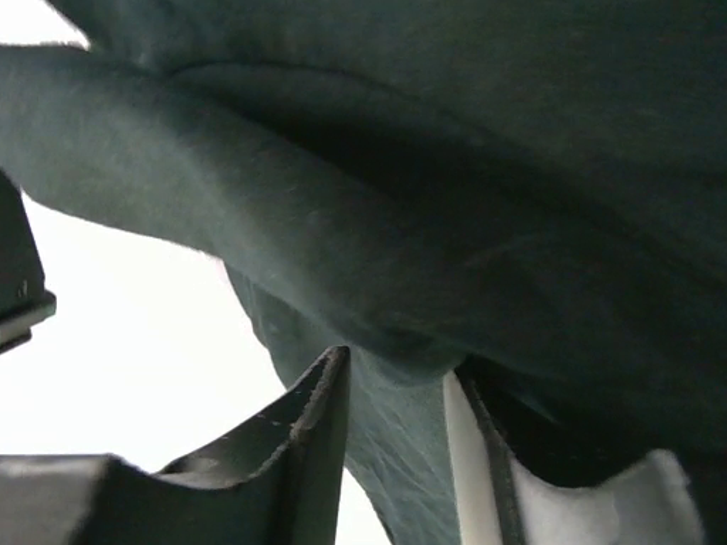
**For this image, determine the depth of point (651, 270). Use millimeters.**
Approximately 83 millimeters

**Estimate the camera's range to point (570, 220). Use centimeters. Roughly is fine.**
Approximately 9 centimeters

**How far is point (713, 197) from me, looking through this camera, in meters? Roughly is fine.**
Approximately 0.07 meters

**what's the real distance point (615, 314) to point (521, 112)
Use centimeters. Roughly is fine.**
Approximately 4 centimeters

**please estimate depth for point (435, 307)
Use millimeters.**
Approximately 100 millimeters

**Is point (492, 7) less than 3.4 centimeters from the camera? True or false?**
False

